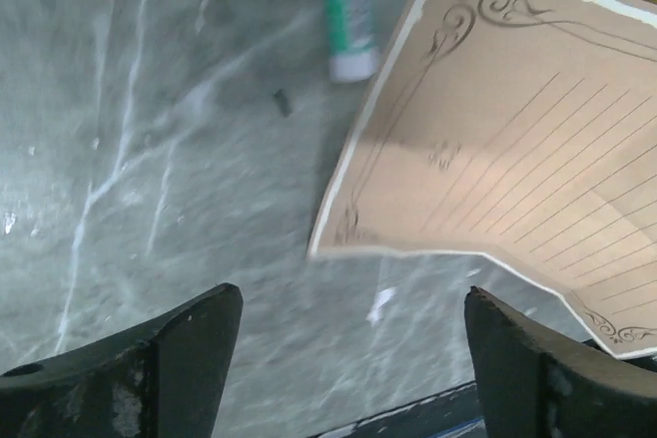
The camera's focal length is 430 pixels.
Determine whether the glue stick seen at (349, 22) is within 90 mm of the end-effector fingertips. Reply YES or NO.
NO.

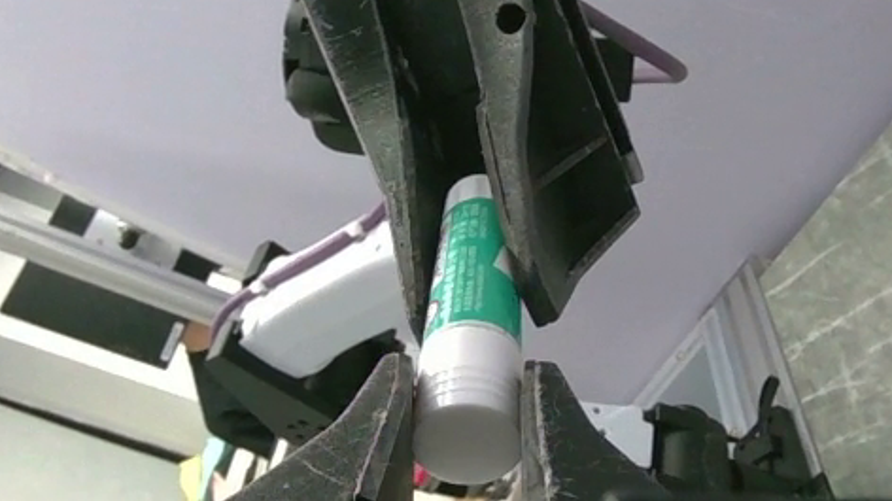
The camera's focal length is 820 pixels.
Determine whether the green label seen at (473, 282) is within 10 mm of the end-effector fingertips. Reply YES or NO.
NO.

